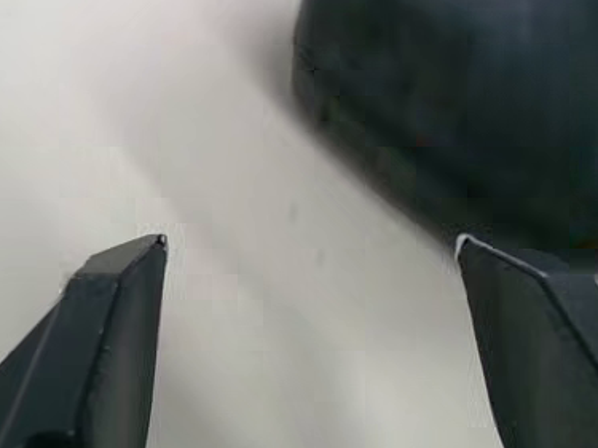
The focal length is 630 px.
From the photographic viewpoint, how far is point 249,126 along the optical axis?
21.3 cm

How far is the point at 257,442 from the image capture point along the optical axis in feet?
0.492

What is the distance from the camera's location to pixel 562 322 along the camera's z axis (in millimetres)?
72

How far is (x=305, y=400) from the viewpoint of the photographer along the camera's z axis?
15.8 cm

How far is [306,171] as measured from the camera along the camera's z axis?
0.205 m

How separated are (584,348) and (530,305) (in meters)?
0.012

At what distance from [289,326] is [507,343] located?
0.090 meters

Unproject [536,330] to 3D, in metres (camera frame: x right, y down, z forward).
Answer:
(0.029, 0.013, 0.078)

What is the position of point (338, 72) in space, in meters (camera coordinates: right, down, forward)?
(0.013, -0.049, 0.205)

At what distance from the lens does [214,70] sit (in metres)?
0.224

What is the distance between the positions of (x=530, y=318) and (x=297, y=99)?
154 millimetres

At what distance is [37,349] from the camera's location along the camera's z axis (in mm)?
66

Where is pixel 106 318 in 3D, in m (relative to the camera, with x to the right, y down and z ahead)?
(-0.021, 0.010, 0.069)

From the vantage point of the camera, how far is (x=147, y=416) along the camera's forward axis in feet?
0.277

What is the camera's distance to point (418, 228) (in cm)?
19.6

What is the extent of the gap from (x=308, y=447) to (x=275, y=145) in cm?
9.9
